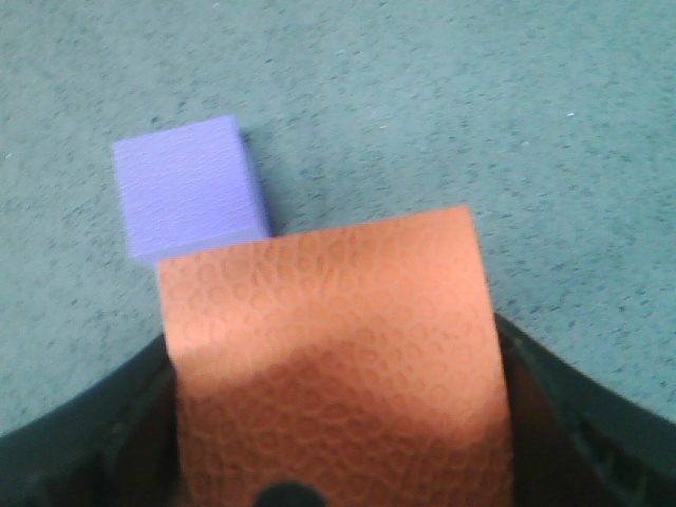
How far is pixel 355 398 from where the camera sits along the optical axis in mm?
92

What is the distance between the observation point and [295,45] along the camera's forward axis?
1.092 ft

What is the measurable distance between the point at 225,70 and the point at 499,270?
0.21 meters

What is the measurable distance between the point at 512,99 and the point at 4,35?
33.0 cm

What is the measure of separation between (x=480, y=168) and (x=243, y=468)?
0.827ft

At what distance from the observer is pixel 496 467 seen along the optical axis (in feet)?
0.30

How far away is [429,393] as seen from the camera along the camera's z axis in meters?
0.09

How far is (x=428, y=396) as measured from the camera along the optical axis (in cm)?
9.3

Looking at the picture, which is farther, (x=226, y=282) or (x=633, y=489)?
(x=226, y=282)

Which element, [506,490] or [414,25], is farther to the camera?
[414,25]

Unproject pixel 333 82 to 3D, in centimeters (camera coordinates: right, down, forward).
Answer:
(-0.4, -9.2, 32.5)

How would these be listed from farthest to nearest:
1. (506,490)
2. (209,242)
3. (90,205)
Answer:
(90,205)
(209,242)
(506,490)

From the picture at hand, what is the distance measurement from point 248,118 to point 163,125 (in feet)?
0.17

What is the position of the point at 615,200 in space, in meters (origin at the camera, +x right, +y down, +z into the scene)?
(0.159, -0.017, 0.300)

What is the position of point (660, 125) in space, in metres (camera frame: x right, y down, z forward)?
(0.192, -0.063, 0.312)

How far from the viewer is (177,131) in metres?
0.25

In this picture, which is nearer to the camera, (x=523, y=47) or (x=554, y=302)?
(x=554, y=302)

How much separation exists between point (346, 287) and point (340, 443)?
0.089 ft

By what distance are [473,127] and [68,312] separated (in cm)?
25.7

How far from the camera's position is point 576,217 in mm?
298

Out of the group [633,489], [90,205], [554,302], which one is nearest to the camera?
[633,489]

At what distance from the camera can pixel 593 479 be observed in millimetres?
71

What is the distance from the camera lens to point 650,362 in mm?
275
